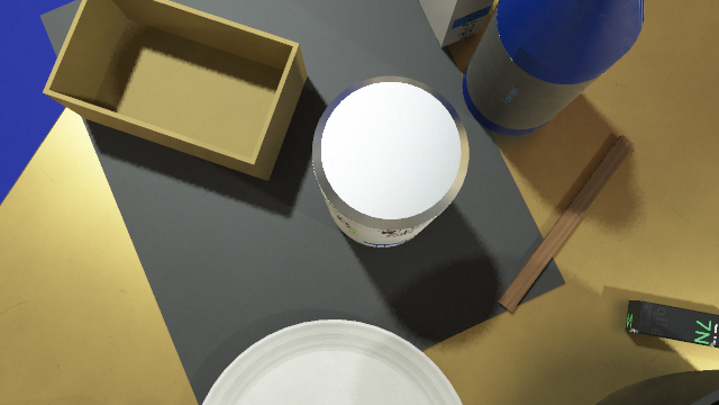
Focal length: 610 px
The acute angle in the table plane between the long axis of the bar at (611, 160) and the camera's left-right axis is 52°.
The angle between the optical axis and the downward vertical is 8°.
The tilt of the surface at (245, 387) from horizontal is 25°.
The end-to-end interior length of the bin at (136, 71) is 11.6 centimetres.
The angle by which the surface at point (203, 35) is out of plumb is 0°.
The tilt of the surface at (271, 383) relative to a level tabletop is 0°.
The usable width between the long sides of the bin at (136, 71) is 6.6 centimetres.
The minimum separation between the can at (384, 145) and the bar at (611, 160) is 6.1 centimetres.
